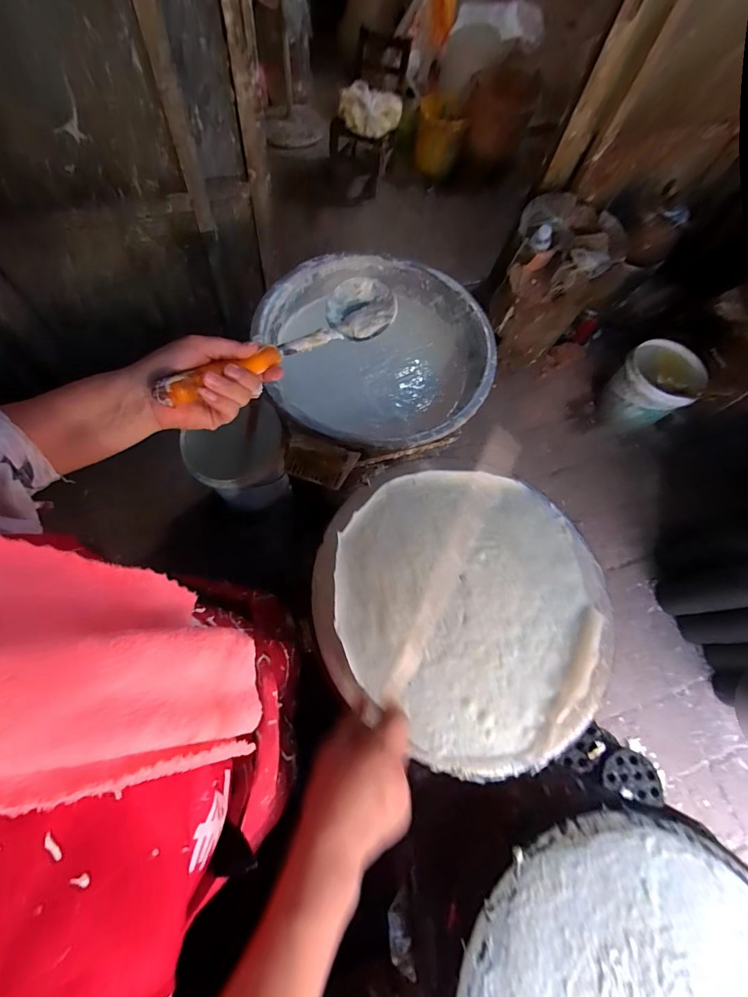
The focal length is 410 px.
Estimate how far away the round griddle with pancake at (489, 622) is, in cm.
50.2
